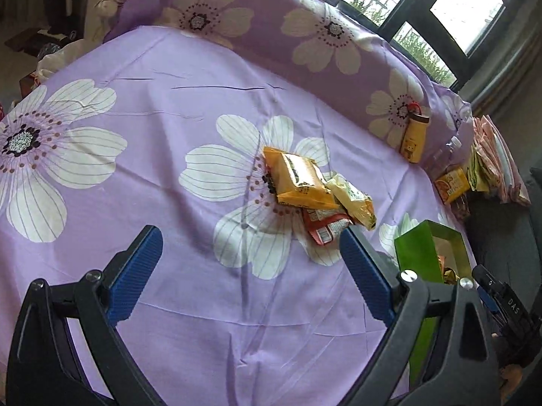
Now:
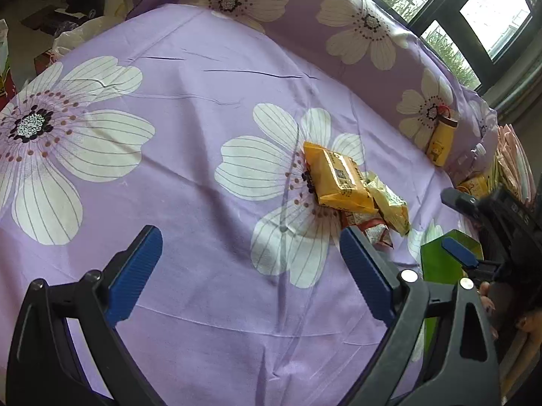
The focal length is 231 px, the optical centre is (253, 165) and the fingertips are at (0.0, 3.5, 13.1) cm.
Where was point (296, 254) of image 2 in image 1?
[258, 248]
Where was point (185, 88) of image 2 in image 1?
[154, 105]
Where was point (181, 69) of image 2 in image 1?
[151, 88]
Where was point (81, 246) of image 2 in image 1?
[66, 243]
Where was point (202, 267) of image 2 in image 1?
[170, 261]
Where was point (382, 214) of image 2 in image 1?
[346, 210]
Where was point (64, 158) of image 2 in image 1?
[51, 169]
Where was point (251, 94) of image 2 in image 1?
[215, 107]
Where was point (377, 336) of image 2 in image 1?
[351, 327]
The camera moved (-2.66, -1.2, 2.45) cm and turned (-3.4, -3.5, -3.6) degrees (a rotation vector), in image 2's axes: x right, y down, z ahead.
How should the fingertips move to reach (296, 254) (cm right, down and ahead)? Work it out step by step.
Same point in image 1: (258, 248)
Lens distortion: too large to triangulate
Depth ≈ 20.2 cm
Right of the camera ≈ 4.0 cm
Down from the camera ≈ 8.3 cm
Offset = (right, down, depth) - fingertips = (4.0, 8.3, 20.2) - (0.0, 3.5, 13.1) = (4.0, 4.8, 7.1) cm
If I closed now, would that point be between the fingertips? no
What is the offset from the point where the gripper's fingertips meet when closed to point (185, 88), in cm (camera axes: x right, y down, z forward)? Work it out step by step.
Same point in image 1: (154, 105)
Lens distortion: too large to triangulate
Depth ≈ 24.4 cm
Right of the camera ≈ -7.8 cm
Down from the camera ≈ -8.7 cm
Offset = (right, down, depth) - fingertips = (-7.8, -8.7, 24.4) - (0.0, 3.5, 13.1) = (-7.8, -12.2, 11.3) cm
If I closed now, would that point be between the fingertips? no
